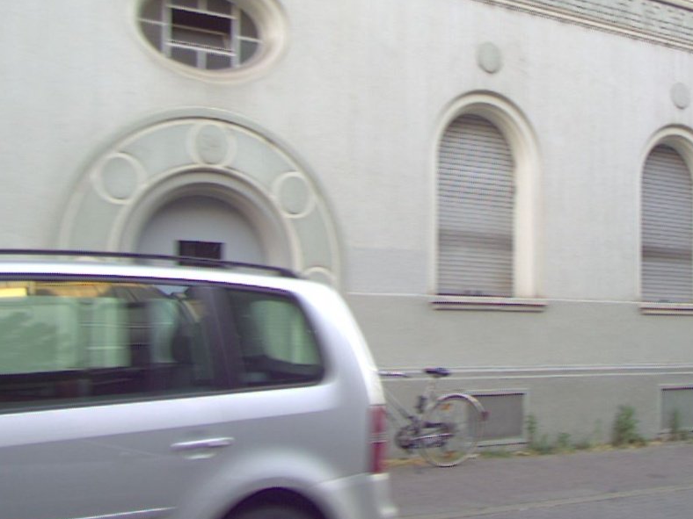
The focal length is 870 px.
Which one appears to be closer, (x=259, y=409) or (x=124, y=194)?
(x=259, y=409)

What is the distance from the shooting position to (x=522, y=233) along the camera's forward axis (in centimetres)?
957

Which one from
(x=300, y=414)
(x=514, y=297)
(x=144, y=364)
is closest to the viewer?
(x=144, y=364)

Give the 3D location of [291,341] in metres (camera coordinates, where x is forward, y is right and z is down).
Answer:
(3.88, -0.25, 0.36)

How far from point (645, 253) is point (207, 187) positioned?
224 inches

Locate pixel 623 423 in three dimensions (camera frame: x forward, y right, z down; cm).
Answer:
(978, 321, 182)

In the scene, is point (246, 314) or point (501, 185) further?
point (501, 185)

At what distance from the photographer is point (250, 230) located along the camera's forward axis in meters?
8.26

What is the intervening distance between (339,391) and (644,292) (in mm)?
7462

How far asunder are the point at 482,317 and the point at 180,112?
3.67 metres

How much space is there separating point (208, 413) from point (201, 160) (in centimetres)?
453

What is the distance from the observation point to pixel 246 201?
26.5 feet

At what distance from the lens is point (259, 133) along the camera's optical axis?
804 cm

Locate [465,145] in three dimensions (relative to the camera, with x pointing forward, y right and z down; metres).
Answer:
(9.53, 1.31, -1.20)

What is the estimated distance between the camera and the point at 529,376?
9.27m

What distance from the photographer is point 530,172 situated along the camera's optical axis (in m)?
9.59

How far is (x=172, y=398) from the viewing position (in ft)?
11.5

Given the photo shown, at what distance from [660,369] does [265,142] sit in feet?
18.1

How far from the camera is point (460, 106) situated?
9.52 metres

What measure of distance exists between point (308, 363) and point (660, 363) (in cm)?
762

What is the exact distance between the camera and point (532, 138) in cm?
961

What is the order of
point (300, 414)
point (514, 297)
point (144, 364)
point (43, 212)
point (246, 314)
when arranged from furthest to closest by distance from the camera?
point (514, 297), point (43, 212), point (246, 314), point (300, 414), point (144, 364)

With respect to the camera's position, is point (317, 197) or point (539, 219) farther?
point (539, 219)
